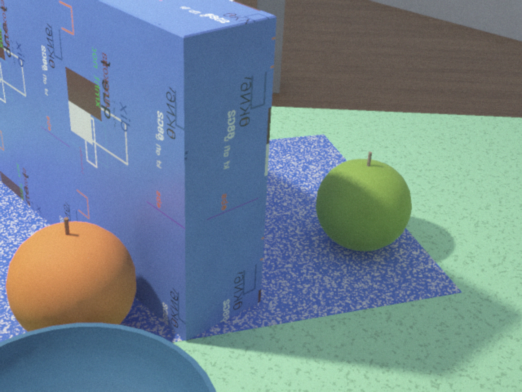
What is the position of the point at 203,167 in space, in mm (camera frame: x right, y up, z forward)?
(-30, 15, 386)

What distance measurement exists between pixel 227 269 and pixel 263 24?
0.143 meters

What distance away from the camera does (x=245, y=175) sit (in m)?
0.411

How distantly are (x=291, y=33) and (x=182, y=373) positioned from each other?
3.368 meters

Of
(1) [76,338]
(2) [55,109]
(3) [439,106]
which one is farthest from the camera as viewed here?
(3) [439,106]

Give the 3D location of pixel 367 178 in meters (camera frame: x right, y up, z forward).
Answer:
(0.071, 0.012, 0.494)

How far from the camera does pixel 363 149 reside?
667mm

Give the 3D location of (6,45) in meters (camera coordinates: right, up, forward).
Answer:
(-0.171, 0.101, 0.497)

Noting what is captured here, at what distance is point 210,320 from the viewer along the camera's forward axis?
442 mm

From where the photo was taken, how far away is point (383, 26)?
12.436 ft

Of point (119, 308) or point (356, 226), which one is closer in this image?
point (119, 308)

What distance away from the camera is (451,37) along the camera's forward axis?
3.677 m

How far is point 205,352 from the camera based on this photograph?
1.406ft

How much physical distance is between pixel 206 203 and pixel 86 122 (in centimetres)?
9.9

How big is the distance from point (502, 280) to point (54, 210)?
313 millimetres

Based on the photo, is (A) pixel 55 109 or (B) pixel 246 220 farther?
(A) pixel 55 109

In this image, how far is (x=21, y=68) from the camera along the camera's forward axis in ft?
1.606

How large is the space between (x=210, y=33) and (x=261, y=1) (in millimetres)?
2500

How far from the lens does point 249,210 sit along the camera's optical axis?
0.426 metres

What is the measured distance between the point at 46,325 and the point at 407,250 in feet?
0.847

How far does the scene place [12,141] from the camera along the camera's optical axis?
0.542 m

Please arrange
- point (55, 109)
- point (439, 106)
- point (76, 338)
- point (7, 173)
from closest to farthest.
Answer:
1. point (76, 338)
2. point (55, 109)
3. point (7, 173)
4. point (439, 106)

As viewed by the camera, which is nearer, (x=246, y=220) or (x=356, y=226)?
(x=246, y=220)
